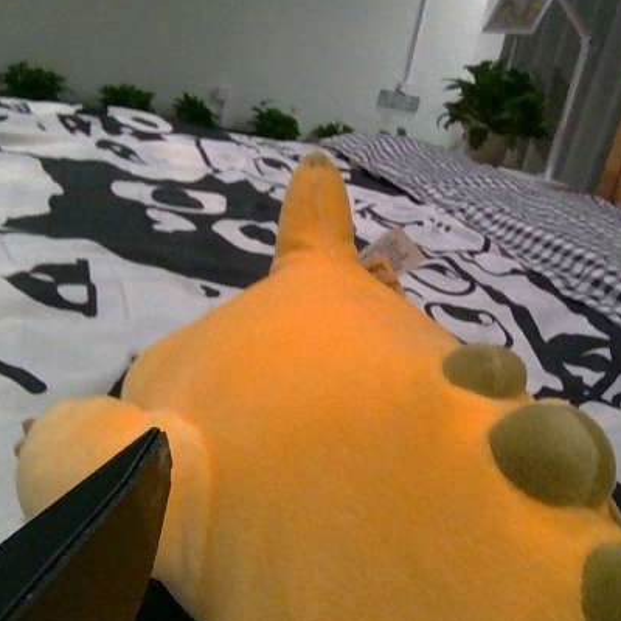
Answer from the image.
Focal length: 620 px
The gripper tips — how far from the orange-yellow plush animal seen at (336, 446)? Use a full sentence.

From the fingertips, the distance to the orange-yellow plush animal seen at (336, 446) comes to 3.9 cm.

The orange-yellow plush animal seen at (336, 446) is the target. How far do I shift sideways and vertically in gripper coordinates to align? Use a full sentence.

The alignment correction needed for the orange-yellow plush animal seen at (336, 446) in the tool frame is 1.5 cm to the left and 2.3 cm down.

